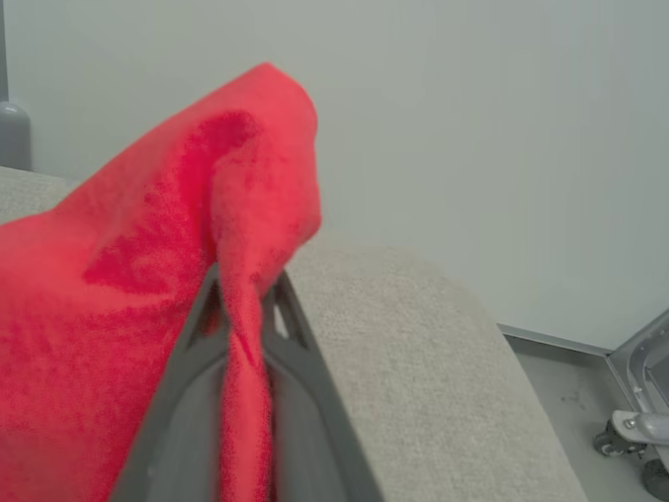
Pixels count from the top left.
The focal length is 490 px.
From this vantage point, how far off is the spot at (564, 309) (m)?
0.78m
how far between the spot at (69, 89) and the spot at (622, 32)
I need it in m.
0.56m
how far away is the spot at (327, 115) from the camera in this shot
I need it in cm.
53cm
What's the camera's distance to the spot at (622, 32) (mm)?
506mm
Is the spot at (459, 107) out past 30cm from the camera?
yes
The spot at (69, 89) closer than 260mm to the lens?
no
